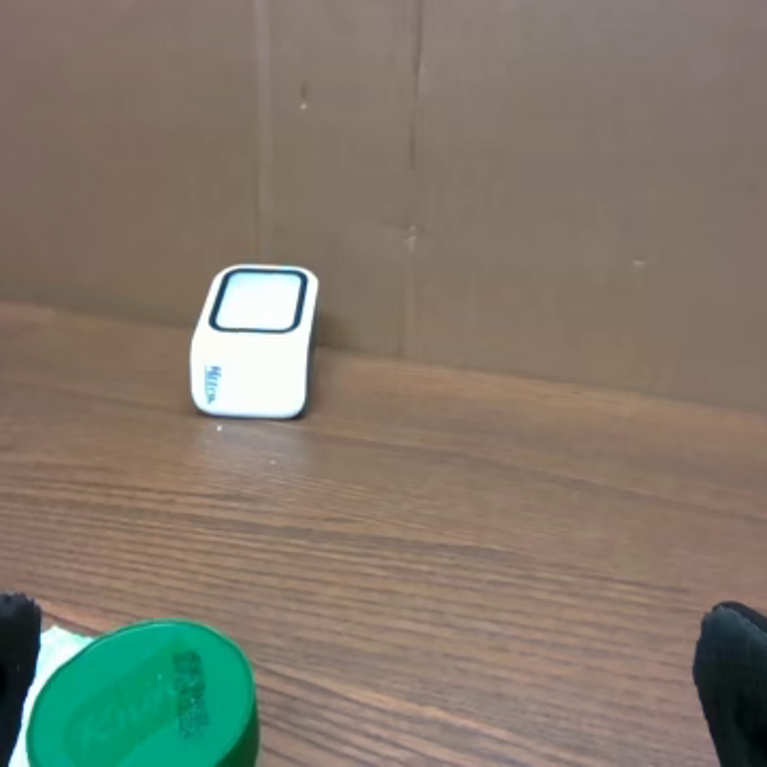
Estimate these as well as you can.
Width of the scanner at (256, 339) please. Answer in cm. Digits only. 9.2
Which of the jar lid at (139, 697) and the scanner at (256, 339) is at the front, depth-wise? jar lid
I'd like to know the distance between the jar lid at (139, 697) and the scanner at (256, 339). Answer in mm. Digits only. 341
